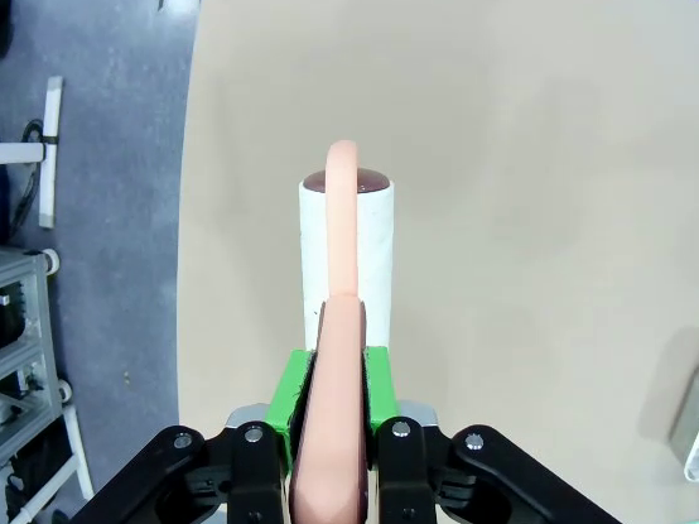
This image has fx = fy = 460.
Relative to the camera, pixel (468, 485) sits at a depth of 3.9 in.
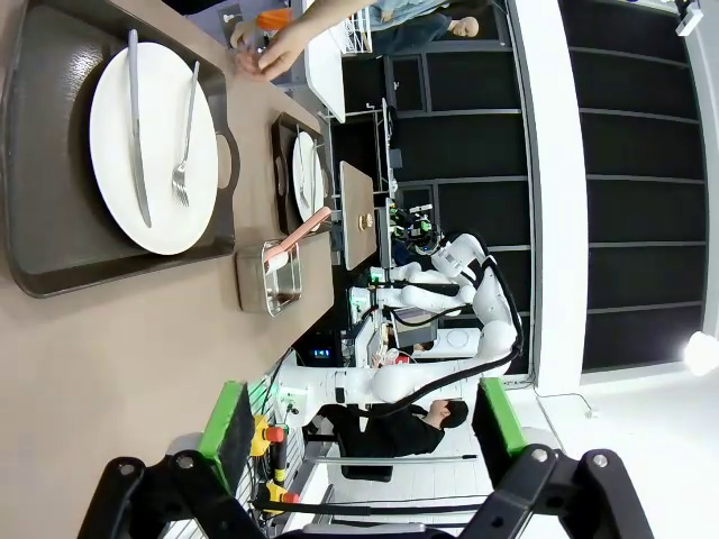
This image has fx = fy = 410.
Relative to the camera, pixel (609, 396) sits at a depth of 152.0 in.
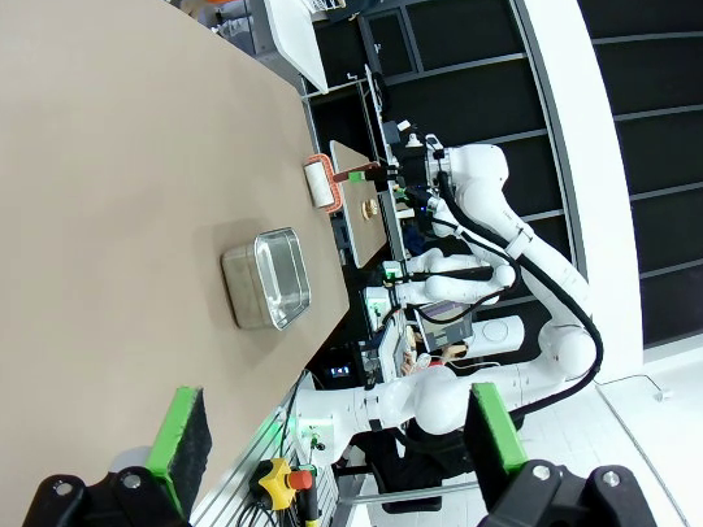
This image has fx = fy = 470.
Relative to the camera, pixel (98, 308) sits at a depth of 13.6 in.
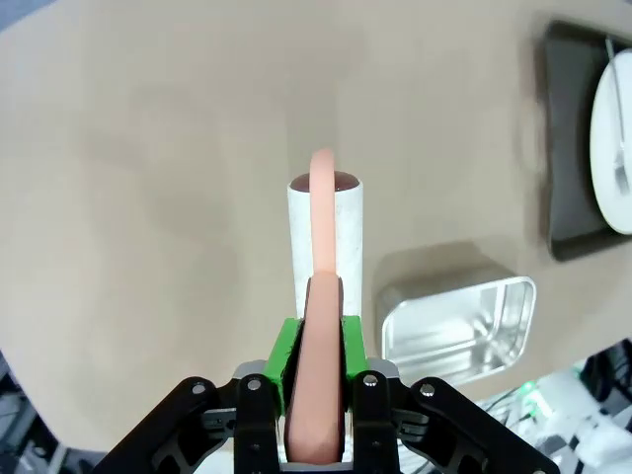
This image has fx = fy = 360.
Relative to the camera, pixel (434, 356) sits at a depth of 16.3 in.
